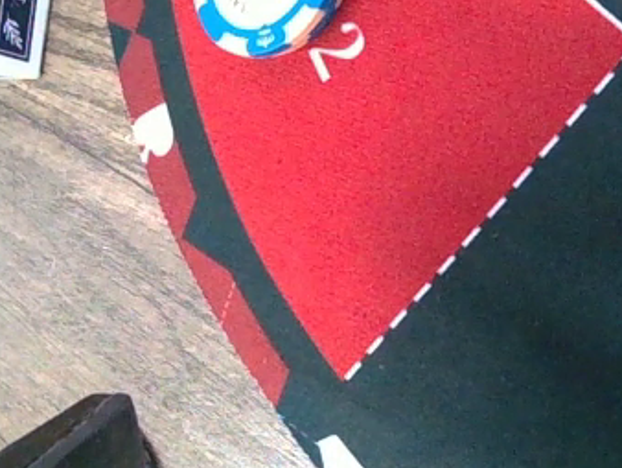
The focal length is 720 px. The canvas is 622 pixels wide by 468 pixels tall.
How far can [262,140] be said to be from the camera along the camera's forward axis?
0.554 feet

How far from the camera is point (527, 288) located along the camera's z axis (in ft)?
0.43

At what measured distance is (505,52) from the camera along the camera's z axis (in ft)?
0.45

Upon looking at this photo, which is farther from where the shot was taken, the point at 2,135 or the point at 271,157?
the point at 2,135

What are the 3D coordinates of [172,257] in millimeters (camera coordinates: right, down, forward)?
(-35, 5, 187)

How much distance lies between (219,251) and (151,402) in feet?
0.14

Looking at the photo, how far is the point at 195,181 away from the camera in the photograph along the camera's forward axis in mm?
180

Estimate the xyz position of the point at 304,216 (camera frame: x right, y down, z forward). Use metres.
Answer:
(-0.001, -0.004, 0.161)

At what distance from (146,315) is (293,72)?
0.241 ft

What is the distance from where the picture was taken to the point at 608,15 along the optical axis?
4.89 inches

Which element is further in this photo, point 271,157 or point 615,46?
point 271,157

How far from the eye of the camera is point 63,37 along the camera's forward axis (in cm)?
21.6

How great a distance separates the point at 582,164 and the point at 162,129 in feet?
0.35

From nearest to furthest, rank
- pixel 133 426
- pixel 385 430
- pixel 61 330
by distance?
1. pixel 133 426
2. pixel 385 430
3. pixel 61 330

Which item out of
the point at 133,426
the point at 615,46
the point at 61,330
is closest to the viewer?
the point at 133,426

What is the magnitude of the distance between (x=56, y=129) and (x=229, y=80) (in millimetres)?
67

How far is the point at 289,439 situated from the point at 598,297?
0.249 feet

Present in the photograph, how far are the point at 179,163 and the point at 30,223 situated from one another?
2.47 inches

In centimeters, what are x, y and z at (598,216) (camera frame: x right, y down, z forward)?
(5.2, -0.3, 12.4)

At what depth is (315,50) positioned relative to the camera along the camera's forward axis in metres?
0.16

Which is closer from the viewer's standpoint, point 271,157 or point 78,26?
point 271,157

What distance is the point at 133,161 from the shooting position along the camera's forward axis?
0.20m

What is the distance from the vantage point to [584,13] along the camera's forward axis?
0.415 feet
